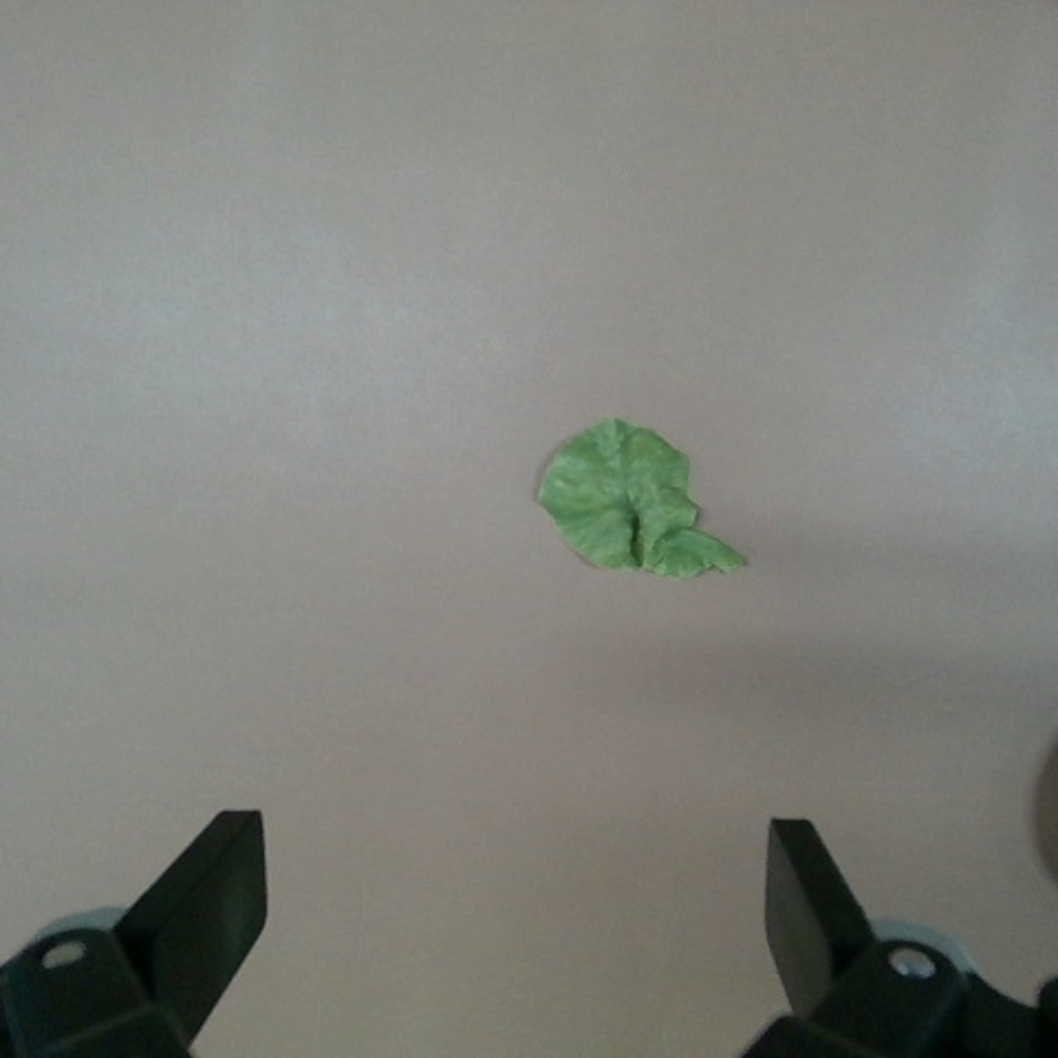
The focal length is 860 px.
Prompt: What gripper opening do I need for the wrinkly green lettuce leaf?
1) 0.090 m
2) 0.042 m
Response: 1)

